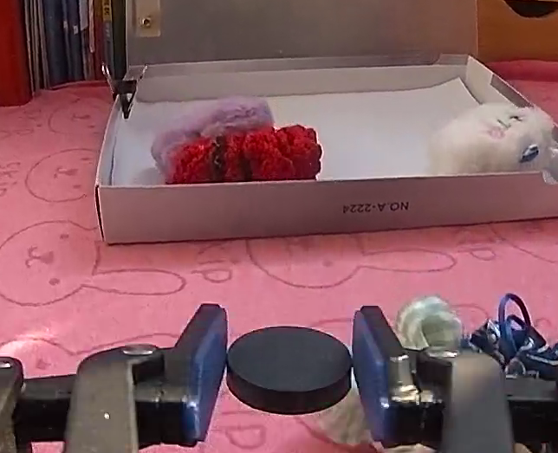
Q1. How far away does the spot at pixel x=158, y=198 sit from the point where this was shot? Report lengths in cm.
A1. 33.8

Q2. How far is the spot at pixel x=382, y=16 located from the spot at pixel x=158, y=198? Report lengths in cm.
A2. 32.7

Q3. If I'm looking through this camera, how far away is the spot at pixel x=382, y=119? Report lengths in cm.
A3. 50.3

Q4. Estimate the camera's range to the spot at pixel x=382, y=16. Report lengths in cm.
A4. 56.3

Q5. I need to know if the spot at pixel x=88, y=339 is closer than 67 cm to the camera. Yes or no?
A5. yes

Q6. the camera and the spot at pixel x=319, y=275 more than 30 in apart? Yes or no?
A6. no

